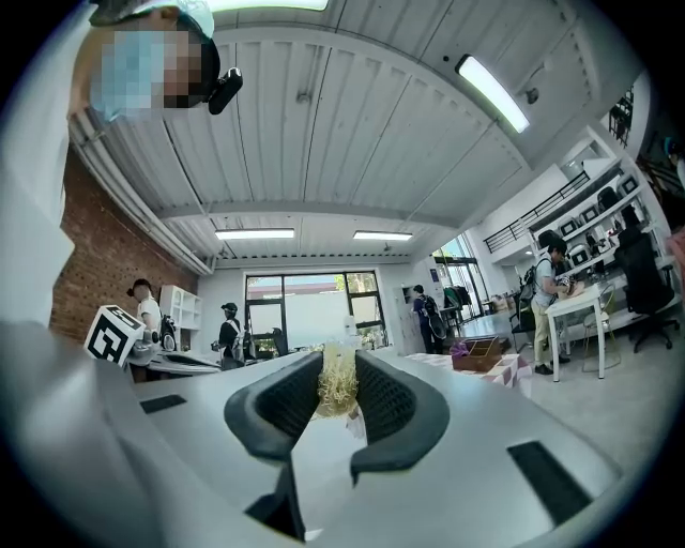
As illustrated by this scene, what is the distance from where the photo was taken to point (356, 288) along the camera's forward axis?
456.6cm

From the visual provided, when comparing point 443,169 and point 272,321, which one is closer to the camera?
point 443,169

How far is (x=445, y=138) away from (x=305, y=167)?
1774mm

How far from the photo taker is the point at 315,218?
106.52 inches

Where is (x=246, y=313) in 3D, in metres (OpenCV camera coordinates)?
(-2.277, 0.999, 3.542)

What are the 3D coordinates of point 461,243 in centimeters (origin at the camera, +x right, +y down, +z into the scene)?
(481.6, -113.2, 549.4)

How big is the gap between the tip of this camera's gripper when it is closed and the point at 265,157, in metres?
2.10

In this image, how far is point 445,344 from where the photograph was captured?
3.29m

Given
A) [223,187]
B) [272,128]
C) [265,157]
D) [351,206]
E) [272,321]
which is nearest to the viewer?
[272,128]

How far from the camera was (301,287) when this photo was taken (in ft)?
13.70

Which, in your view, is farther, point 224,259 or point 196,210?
point 224,259

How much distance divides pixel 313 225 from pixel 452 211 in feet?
9.53

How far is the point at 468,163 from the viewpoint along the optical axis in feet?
5.74

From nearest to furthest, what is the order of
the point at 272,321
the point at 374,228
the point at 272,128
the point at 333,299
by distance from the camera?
the point at 272,128 → the point at 374,228 → the point at 272,321 → the point at 333,299

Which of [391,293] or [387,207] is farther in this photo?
[391,293]

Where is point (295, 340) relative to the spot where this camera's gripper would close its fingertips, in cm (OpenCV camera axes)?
(-107.1, 161.6, 355.2)

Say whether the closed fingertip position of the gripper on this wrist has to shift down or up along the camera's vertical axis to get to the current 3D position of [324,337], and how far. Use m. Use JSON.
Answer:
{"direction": "down", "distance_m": 1.594}

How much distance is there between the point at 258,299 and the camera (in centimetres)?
379.0

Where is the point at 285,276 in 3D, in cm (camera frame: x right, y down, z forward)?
(-146.6, 12.5, 415.2)

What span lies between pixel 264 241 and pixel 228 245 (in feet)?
2.71

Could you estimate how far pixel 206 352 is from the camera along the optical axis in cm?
272.0

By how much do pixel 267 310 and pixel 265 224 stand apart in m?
2.21

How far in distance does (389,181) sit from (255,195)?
1.91 meters

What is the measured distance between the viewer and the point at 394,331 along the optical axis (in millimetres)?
3804

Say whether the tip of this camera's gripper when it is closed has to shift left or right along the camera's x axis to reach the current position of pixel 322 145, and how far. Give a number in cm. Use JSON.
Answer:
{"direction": "left", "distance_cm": 18.7}

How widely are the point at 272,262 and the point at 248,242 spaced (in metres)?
0.89

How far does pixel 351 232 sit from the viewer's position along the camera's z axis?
130.08 inches
